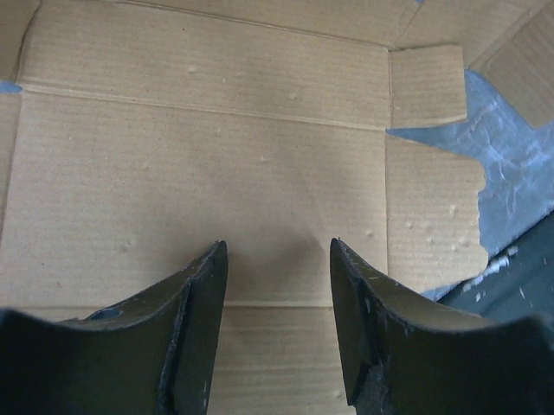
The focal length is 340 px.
> Using depth, how far is pixel (x=183, y=207) from pixel (x=464, y=93)?
[A] 3.3 inches
[B] 6.7 inches
[C] 1.6 inches
[D] 0.8 inches
[B] 6.7 inches
> Could you estimate how far pixel (x=127, y=386) is from the camera?
[A] 6.9 inches
[B] 4.0 inches
[C] 2.3 inches
[D] 1.3 inches
[C] 2.3 inches
> Pixel (x=273, y=37) to pixel (x=127, y=386), how far?
[A] 2.2 inches
[B] 6.6 inches
[C] 11.5 inches
[D] 3.8 inches
[B] 6.6 inches
> I'm wondering how far pixel (x=413, y=26) is from pixel (x=276, y=170).
[A] 4.3 inches
[B] 34.6 inches
[C] 17.2 inches
[D] 8.6 inches
[A] 4.3 inches
> What is the depth value of pixel (x=183, y=207)?
[A] 3.2 inches
[B] 6.0 inches
[C] 1.7 inches
[D] 11.1 inches
[B] 6.0 inches
> Depth to pixel (x=464, y=93), please.
[A] 4.1 inches
[B] 7.8 inches
[B] 7.8 inches
> Camera distance of pixel (x=121, y=102)?
[A] 11.7 inches
[B] 3.0 inches
[C] 1.6 inches
[D] 6.0 inches
[D] 6.0 inches
